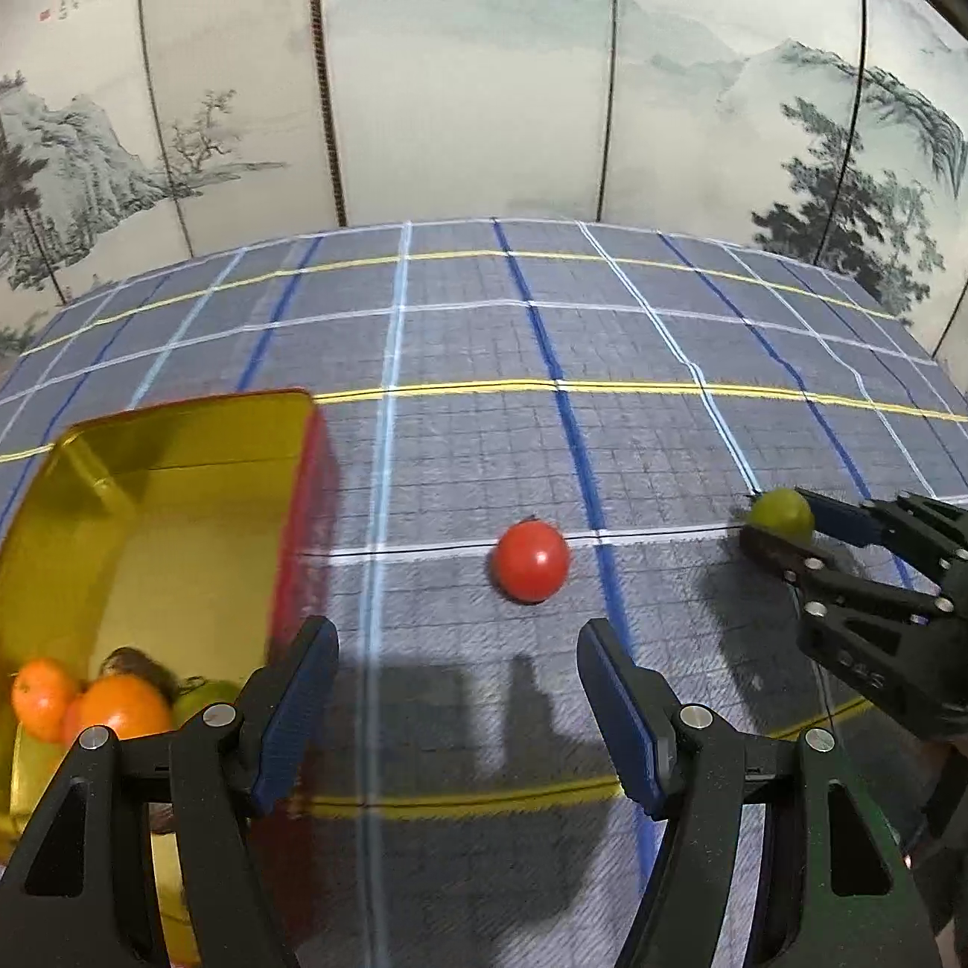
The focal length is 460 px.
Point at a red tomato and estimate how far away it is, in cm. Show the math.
Position in the image: (530, 561)
Endpoints: (500, 593), (561, 532)
Size in pixels = √((561 − 500)² + (593 − 532)²) = 86 px
True size ≈ 3.4 cm
Distance from the camera = focal length × true size ÷ size in pixels = 460 × 3.4 ÷ 86 = 18.2 cm
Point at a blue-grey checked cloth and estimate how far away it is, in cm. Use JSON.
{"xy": [603, 447], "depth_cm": 23.9}
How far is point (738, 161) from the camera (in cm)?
55.3
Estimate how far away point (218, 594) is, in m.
0.189
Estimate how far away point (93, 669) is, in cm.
16.2
